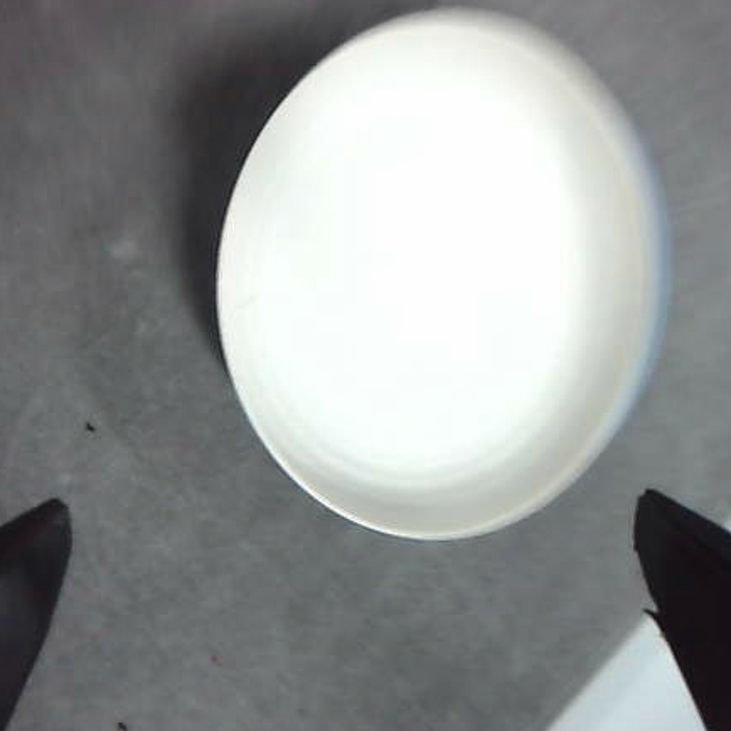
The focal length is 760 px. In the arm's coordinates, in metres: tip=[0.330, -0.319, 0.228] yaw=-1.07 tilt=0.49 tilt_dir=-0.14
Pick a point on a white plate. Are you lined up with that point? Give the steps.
White plate: pixel (442, 282)
Spot straight below the gripper: (211, 419)
Gap right in the picture: about 0.100 m
Gap up in the picture: about 0.058 m
Picture right, in the arm's axes = (cos(yaw), sin(yaw)) = (cos(-1.07), sin(-1.07)) = (0.480, -0.877)
Picture up, in the arm's axes = (-sin(yaw), cos(yaw)) = (0.877, 0.480)
Move = gap right * picture right + gap up * picture up = 0.100 * (0.480, -0.877) + 0.058 * (0.877, 0.480) = (0.099, -0.060) m
New position = tip + move = (0.330, -0.319) + (0.099, -0.060) = (0.429, -0.379) m
Distance to move = sqrt(0.099^2 + (-0.060)^2) = 0.116 m
Lined up (within 0.02 m)? 0.116 >= 0.02, so no
